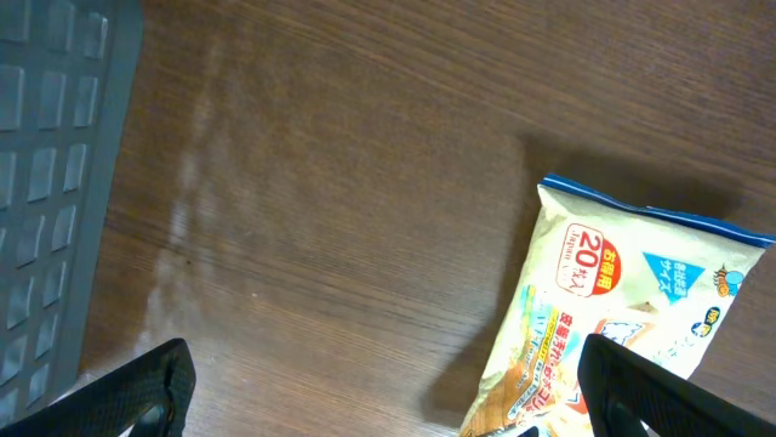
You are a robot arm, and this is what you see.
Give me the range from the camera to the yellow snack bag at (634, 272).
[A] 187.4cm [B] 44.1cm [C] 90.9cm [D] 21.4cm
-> [D] 21.4cm
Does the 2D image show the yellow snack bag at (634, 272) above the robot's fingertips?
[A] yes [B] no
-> [A] yes
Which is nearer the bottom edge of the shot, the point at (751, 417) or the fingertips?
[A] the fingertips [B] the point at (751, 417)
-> [B] the point at (751, 417)
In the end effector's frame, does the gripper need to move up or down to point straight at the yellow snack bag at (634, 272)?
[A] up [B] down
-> [B] down
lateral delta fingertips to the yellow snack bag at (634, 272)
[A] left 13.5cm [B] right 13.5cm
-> [B] right 13.5cm
